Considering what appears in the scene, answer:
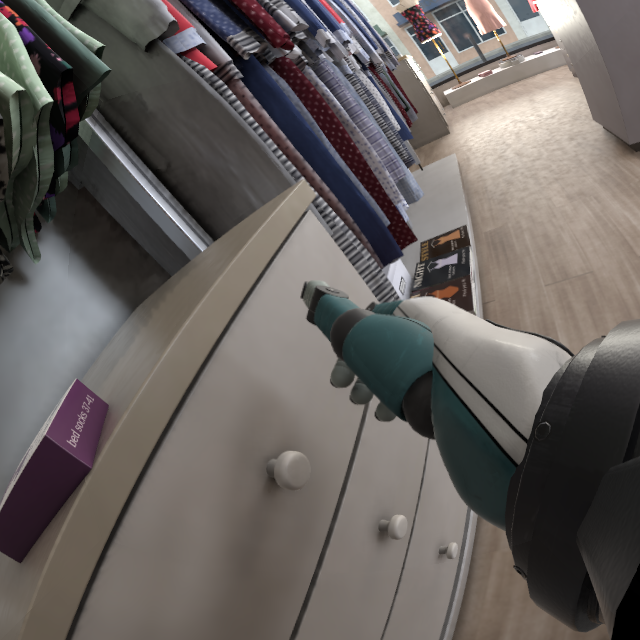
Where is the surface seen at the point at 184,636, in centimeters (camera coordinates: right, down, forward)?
(-8.5, 19.9, 11.9)

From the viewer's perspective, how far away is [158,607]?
4.68 inches

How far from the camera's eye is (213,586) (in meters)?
0.150

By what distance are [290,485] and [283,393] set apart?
74 mm

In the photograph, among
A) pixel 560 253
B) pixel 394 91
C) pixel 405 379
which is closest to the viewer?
pixel 405 379

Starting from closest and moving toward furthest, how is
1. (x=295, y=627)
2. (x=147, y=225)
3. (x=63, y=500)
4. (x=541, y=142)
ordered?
(x=63, y=500), (x=295, y=627), (x=147, y=225), (x=541, y=142)

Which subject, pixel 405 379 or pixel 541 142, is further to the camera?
pixel 541 142

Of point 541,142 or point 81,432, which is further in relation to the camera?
point 541,142

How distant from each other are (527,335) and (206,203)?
50.7 centimetres

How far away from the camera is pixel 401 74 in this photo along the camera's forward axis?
2.364m

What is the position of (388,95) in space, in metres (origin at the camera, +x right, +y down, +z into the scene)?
(0.304, -0.996, 1.171)

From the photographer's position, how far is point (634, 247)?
0.670 m

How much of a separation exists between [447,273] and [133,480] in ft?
3.548

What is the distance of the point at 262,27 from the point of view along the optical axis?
353 millimetres

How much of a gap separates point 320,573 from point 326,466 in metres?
0.100

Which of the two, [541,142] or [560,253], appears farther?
[541,142]

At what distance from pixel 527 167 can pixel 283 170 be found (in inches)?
65.11

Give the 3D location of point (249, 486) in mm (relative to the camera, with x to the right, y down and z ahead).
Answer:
(-48, 114, 198)

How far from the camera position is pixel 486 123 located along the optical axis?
2.272 metres

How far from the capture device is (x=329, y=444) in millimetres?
270

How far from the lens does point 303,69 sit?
609mm

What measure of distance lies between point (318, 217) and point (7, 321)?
62.7 cm

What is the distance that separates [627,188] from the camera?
806mm
